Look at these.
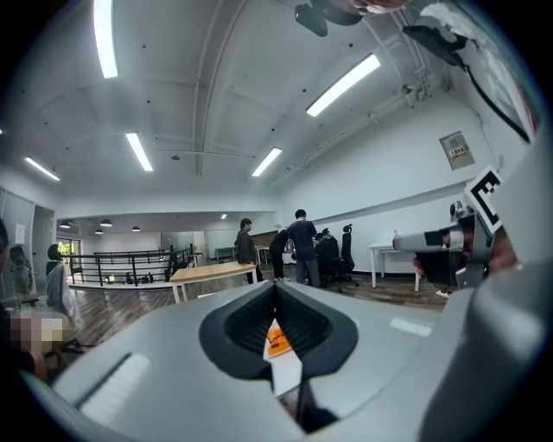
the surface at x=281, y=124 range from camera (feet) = 7.0
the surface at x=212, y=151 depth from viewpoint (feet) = 8.6
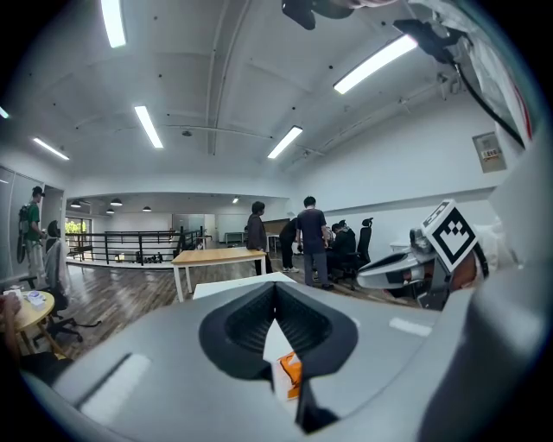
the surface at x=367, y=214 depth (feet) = 7.2
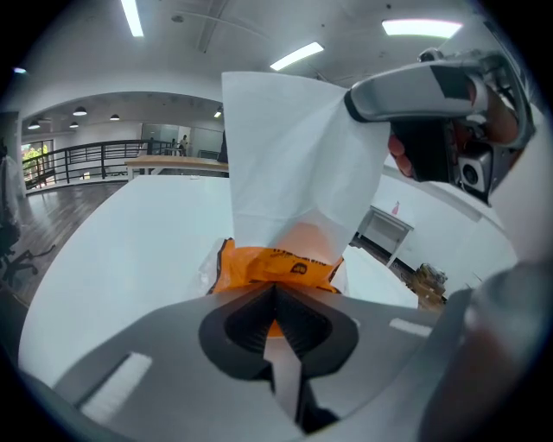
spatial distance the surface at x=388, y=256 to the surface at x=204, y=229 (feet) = 8.6
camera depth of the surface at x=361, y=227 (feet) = 6.9
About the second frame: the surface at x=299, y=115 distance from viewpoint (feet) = 6.8
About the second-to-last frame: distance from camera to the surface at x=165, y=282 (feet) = 6.4
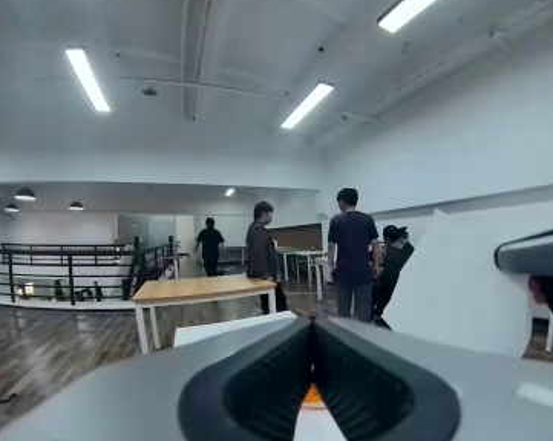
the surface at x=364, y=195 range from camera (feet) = 11.3
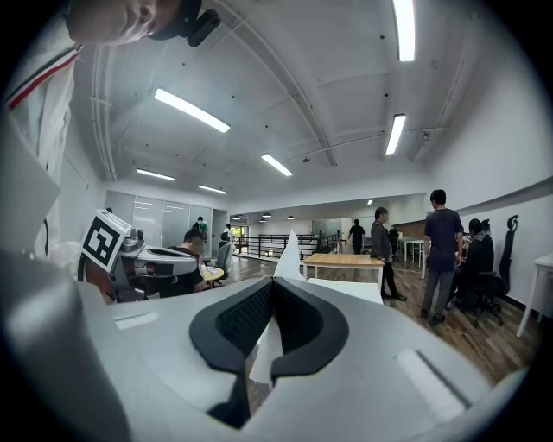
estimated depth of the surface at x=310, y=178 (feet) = 13.0
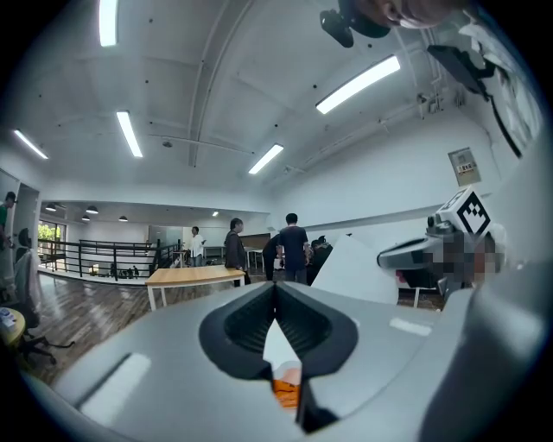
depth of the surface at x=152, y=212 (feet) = 13.1
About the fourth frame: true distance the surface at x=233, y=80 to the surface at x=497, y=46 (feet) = 10.2
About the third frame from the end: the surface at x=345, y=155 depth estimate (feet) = 12.4
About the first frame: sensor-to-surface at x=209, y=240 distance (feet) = 14.8
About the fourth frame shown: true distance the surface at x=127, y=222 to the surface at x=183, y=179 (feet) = 9.9
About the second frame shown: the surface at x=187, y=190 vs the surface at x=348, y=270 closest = surface at x=348, y=270
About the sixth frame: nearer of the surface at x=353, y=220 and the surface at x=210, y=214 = surface at x=353, y=220
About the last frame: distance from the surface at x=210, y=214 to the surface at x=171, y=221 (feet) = 5.3
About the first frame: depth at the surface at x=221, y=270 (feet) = 5.5
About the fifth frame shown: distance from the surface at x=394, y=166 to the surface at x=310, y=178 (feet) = 8.1
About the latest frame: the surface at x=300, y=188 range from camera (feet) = 10.9
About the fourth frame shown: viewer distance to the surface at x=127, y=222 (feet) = 17.7
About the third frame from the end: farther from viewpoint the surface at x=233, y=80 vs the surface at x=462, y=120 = surface at x=233, y=80
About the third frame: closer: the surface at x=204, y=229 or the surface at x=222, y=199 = surface at x=204, y=229
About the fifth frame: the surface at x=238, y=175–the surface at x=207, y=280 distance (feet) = 14.1
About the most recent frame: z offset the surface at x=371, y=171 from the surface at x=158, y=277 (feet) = 2.6
